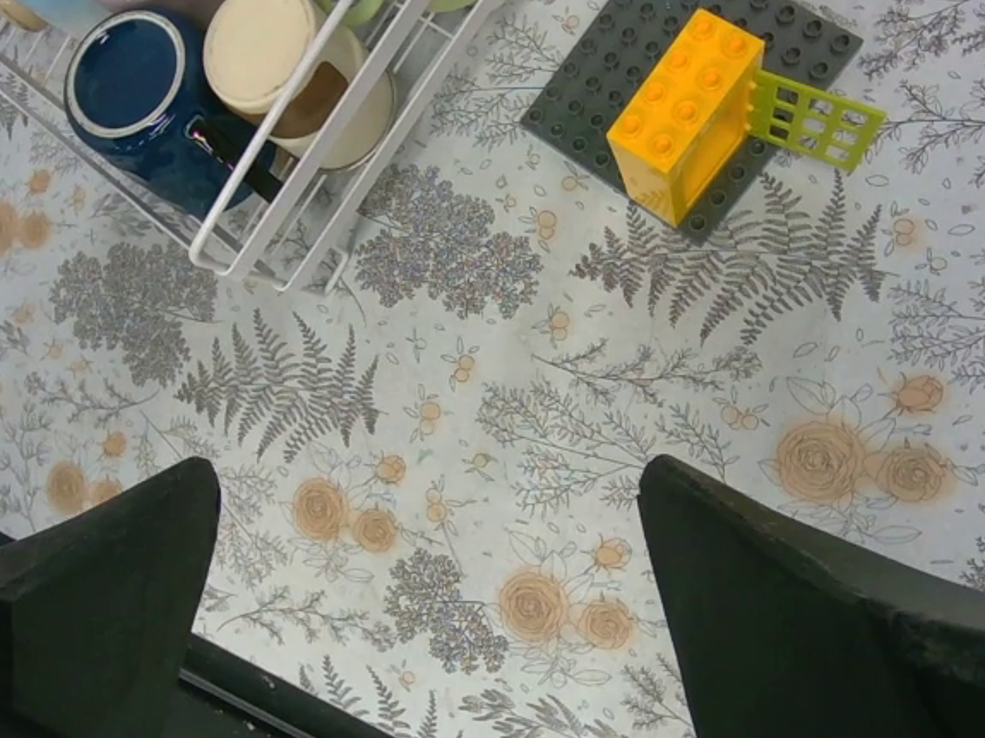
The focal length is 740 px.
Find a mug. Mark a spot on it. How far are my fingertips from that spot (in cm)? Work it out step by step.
Where the fingertips would meet: at (427, 471), depth ≈ 14.9 cm
Mug: at (149, 119), depth ≈ 36.8 cm
Ahead = object depth - fingertip depth = 36.8 - 14.9 = 21.9 cm
Right of the fingertips ≈ -14.0 cm
Down from the fingertips ≈ -14.9 cm
Distance = sqrt(ahead^2 + right^2 + down^2) = sqrt(21.9^2 + (-14.0)^2 + (-14.9)^2) = 30.0 cm
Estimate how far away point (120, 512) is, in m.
0.108
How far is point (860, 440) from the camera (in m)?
0.370
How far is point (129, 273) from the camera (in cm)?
54.2
